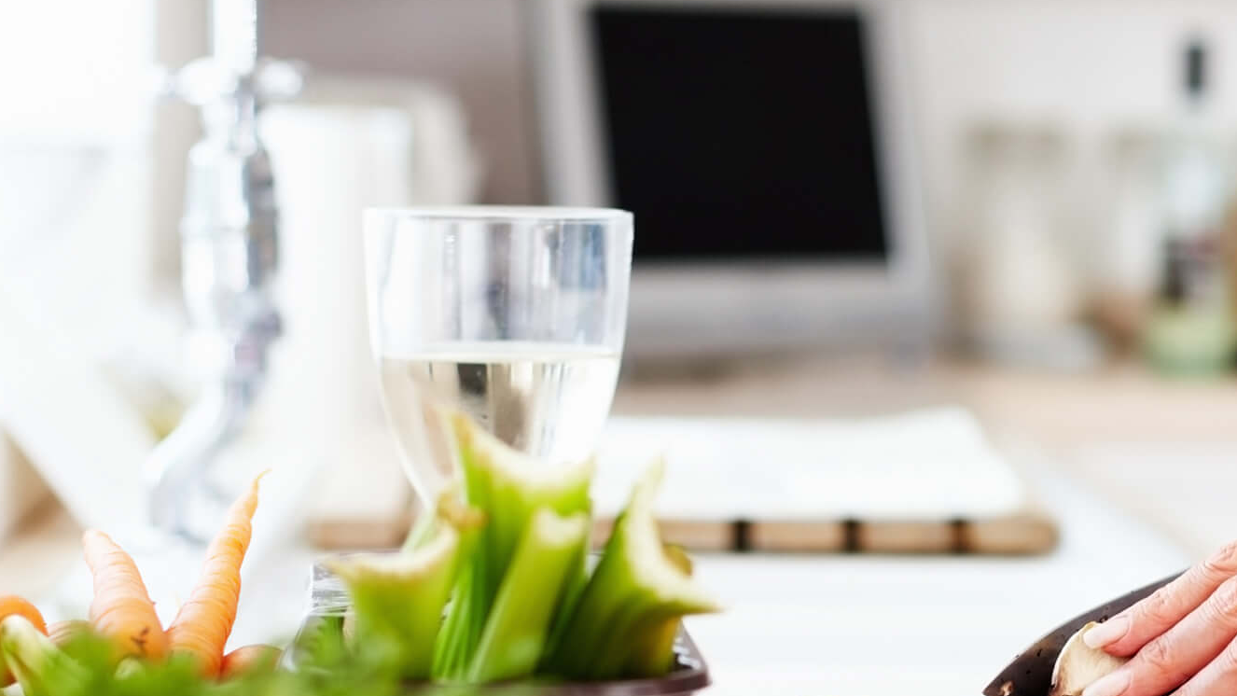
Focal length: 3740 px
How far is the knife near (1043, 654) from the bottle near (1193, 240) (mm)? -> 1947
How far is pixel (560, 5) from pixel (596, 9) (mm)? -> 40
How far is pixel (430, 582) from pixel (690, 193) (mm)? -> 2039
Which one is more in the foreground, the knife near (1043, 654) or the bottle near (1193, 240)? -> knife
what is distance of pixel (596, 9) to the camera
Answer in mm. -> 3202
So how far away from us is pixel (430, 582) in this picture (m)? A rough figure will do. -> 1.23
